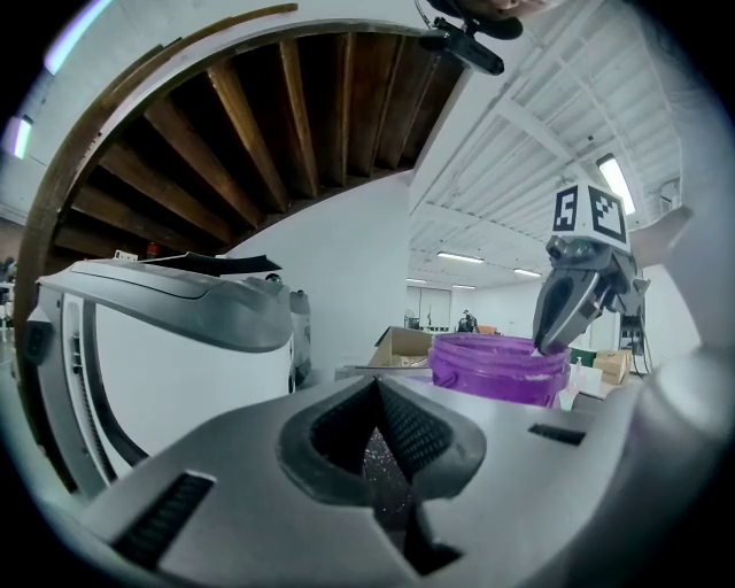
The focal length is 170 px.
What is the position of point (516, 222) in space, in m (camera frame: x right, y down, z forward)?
(2.420, -1.172, 2.283)

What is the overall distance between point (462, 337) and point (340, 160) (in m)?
1.40

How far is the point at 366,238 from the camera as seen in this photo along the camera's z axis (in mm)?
1532

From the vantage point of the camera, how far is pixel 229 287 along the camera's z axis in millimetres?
223

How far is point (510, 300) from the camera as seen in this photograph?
4485 mm

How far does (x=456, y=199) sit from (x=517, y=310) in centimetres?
426.9

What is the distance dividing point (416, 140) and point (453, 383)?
1878 mm

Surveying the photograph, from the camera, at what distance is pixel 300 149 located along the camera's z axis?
0.83 m

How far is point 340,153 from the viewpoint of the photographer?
40.42 inches

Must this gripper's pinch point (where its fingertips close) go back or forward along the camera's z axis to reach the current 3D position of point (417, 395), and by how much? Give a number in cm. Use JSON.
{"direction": "back", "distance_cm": 3.1}

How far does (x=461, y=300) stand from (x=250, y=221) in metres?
5.37

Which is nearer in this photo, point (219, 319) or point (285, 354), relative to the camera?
point (219, 319)

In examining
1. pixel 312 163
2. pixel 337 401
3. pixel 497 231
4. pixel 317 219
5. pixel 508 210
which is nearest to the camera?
pixel 337 401

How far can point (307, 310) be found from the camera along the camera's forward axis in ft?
3.44

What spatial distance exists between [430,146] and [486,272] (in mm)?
4163

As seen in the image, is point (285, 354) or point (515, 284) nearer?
point (285, 354)

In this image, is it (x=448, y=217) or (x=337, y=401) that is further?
(x=448, y=217)

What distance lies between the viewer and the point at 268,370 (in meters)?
0.24

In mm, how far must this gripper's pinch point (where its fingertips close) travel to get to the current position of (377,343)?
1085

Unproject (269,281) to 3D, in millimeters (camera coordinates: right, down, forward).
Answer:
(-224, -23, 350)

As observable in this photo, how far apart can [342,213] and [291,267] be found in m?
0.66

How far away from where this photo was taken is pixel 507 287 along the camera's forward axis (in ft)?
15.26

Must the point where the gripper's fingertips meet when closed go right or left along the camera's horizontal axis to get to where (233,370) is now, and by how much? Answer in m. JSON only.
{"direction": "left", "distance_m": 0.188}

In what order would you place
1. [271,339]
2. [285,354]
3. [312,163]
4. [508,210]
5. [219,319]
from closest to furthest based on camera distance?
[219,319], [271,339], [285,354], [312,163], [508,210]

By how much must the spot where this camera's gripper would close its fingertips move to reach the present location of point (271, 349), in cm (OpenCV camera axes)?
(-17.5, 4.3, 15.0)

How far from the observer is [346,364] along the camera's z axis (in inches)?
41.61

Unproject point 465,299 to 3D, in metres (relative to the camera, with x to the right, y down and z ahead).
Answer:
(2.938, 0.215, 5.007)
